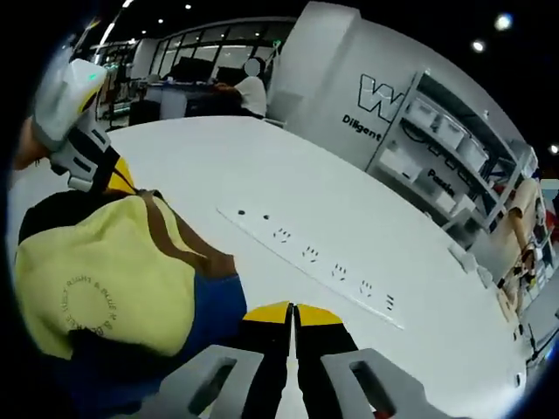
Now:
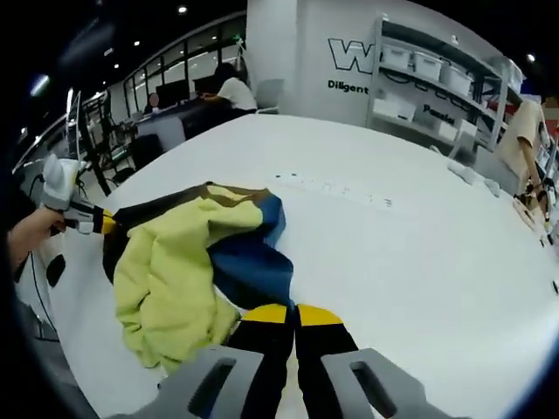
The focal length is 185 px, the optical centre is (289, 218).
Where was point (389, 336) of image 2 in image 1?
out of view
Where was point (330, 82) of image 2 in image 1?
[346, 117]
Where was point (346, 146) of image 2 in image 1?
[348, 192]
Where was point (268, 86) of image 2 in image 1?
[285, 99]
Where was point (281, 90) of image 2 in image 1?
[296, 107]
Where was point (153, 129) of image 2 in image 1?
[159, 97]
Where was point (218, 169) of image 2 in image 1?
[173, 169]
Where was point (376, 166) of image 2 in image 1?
[379, 233]
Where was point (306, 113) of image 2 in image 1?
[310, 139]
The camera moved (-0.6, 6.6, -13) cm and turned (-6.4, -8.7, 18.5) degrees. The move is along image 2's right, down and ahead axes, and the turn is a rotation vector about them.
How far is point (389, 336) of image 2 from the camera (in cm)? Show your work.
Match in image 1: out of view, so can't triangulate
Depth ≈ 15.2 cm
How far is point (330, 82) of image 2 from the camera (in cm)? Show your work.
Match in image 1: (346, 117)
Lens distortion: too large to triangulate
Depth ≈ 184.5 cm
